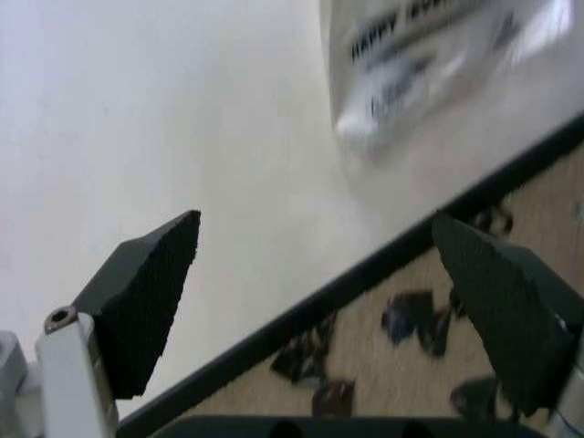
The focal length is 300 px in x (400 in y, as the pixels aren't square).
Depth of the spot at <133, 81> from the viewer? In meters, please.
Roughly 0.357m.
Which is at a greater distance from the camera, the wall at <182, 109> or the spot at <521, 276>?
The farther one is the wall at <182, 109>.
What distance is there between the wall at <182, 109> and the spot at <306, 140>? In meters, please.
My estimate is 0.168m.
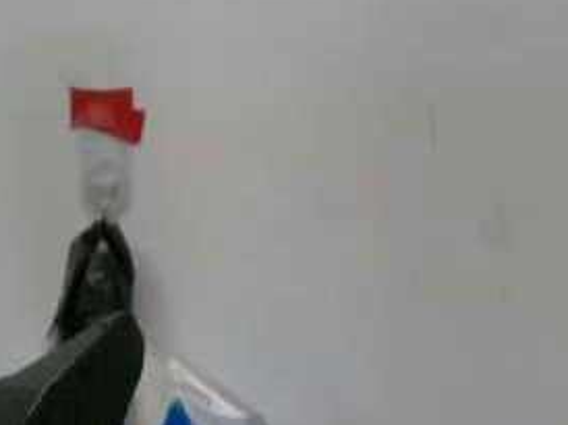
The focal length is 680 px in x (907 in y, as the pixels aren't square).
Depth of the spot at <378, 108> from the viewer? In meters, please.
Roughly 0.550m.
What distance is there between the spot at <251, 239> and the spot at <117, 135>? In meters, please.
My estimate is 0.123m.
